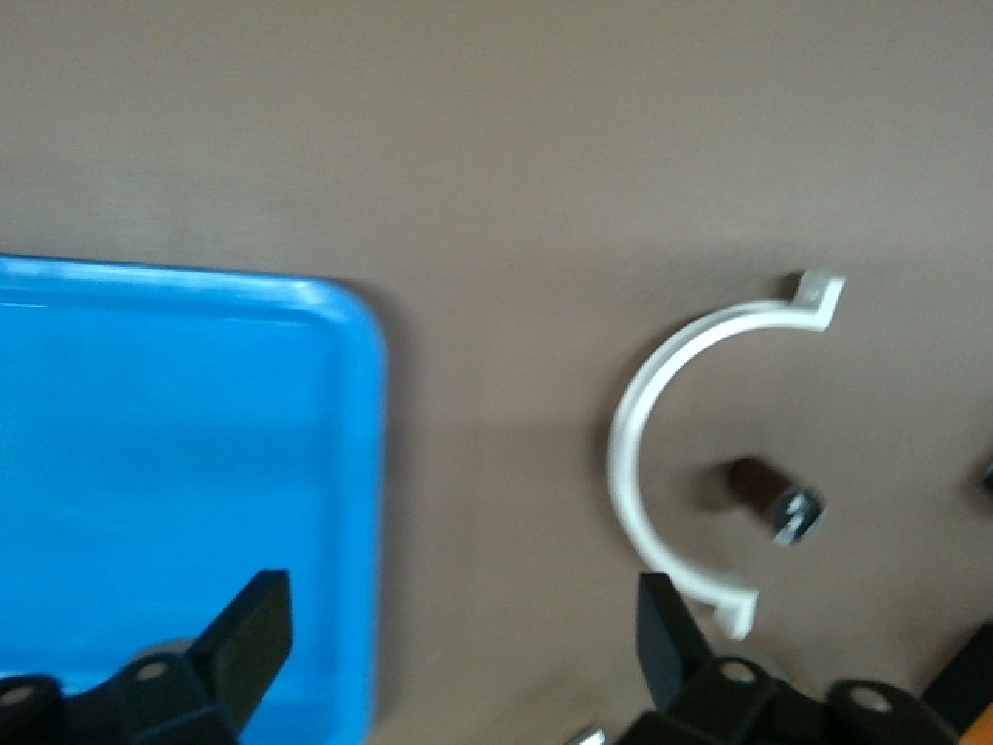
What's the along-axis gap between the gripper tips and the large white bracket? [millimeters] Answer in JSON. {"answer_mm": 145}
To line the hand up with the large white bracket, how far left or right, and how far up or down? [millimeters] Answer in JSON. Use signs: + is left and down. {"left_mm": -166, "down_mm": -86}
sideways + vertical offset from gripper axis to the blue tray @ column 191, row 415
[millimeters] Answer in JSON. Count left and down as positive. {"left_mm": 149, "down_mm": -31}
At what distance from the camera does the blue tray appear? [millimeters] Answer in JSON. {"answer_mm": 307}
